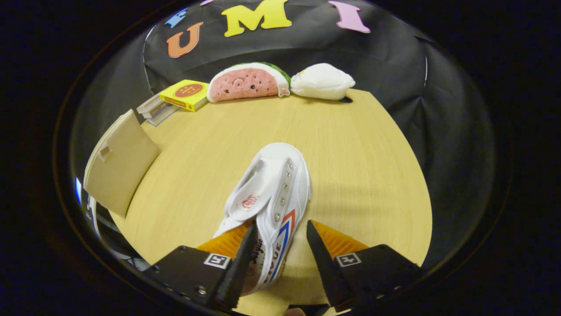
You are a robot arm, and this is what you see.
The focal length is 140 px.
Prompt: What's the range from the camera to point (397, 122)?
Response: Around 25.2 inches.

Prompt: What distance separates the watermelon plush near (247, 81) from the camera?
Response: Estimated at 15.1 inches.

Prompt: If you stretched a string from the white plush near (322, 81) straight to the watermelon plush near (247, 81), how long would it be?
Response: Straight line: 9.1 inches.

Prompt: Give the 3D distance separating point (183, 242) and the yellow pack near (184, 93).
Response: Estimated: 23.9 inches.

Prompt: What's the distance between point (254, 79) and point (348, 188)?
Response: Roughly 16.8 inches.

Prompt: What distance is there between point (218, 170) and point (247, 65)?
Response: Estimated: 15.5 inches.

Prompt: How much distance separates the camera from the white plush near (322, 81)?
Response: It's about 13.0 inches away.

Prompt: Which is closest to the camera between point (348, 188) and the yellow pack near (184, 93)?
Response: Looks like point (348, 188).

